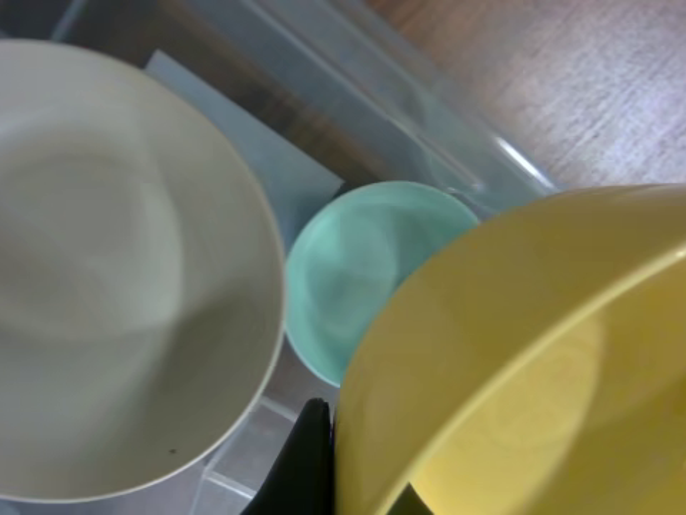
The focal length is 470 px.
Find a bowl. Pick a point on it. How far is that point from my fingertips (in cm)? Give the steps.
Where the fingertips would meet: pixel (337, 423), depth ≈ 9.5 cm
Bowl: pixel (392, 222), depth ≈ 26.7 cm
Ahead = object depth - fingertip depth = 26.7 - 9.5 = 17.2 cm
Right of the fingertips ≈ 3.0 cm
Down from the fingertips ≈ -5.4 cm
Distance = √(ahead² + right² + down²) = √(17.2² + 3.0² + (-5.4)²) = 18.3 cm
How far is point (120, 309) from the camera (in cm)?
25.0
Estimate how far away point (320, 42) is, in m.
0.261
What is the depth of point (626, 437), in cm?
13.2
